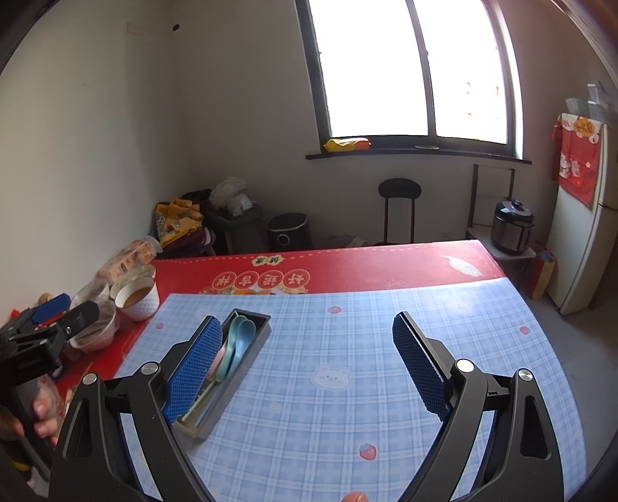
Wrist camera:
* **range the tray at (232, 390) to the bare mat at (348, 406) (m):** 0.20
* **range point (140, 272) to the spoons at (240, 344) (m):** 0.58
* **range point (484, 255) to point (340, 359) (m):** 0.55
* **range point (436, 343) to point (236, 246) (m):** 1.58
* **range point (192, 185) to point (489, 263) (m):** 1.61
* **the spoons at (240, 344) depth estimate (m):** 0.43
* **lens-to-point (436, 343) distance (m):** 0.08
